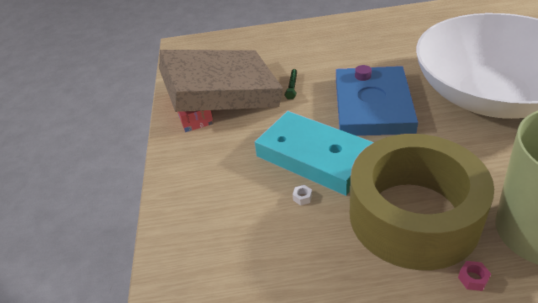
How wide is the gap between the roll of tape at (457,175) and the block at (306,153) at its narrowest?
0.6 centimeters.
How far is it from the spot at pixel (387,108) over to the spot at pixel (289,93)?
11.5 centimeters.
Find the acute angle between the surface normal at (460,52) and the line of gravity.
40°.
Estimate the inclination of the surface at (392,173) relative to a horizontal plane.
90°.
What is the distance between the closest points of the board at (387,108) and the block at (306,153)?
1.2 centimeters.
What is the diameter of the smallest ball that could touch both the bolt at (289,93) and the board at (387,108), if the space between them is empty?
4.7 centimeters.
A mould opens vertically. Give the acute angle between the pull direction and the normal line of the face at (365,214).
89°.
